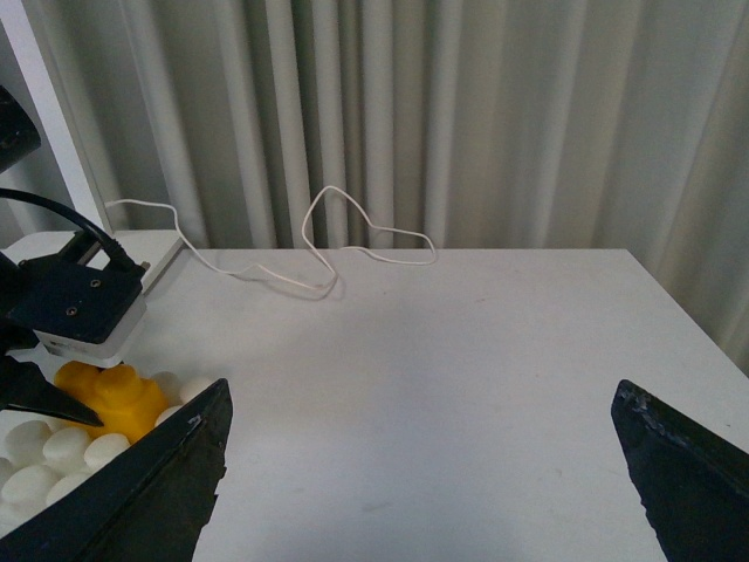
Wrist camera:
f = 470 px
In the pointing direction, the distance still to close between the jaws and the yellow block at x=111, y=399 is fourteen centimetres.
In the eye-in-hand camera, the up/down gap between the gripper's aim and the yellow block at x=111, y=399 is thirteen centimetres down.
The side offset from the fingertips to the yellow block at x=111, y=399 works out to seventeen centimetres to the left.
